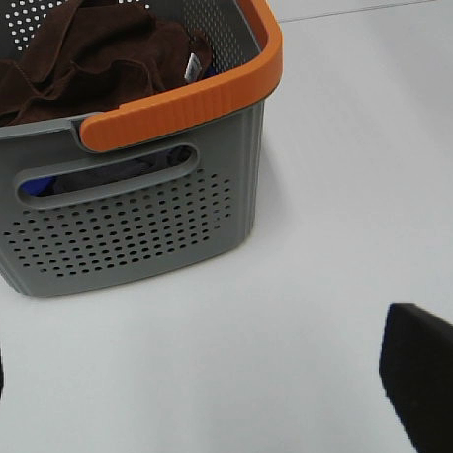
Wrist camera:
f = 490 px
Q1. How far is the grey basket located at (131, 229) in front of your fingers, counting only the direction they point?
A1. roughly 0.241 m

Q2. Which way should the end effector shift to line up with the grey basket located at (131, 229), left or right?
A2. left

